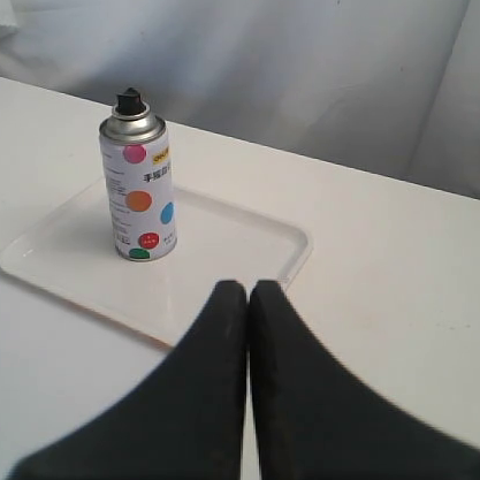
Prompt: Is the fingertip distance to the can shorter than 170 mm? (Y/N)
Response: N

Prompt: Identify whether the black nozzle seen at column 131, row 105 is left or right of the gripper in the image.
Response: Left

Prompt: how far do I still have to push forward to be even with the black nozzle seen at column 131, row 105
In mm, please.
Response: 361 mm

